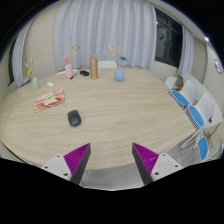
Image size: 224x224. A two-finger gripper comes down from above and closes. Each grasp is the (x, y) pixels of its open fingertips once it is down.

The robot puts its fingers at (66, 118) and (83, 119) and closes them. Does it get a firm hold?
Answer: Yes

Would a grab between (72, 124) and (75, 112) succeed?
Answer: No

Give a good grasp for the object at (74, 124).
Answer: [[66, 121], [81, 116]]

